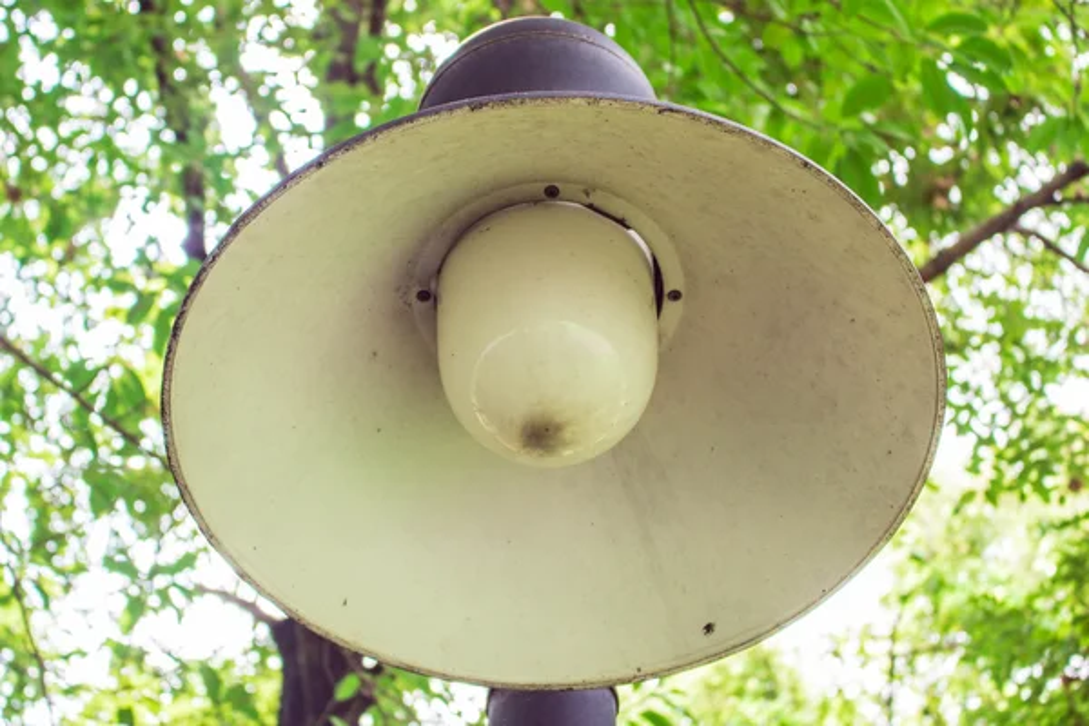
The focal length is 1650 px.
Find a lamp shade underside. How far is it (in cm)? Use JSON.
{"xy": [610, 527], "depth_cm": 96.5}
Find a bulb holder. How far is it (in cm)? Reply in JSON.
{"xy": [536, 64], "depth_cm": 97.5}
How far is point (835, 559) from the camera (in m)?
0.913
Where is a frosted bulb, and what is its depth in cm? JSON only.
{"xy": [547, 333], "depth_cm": 83.6}
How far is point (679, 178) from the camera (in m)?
0.899
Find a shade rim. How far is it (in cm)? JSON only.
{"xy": [509, 104], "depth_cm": 82.3}
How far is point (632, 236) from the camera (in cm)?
93.2
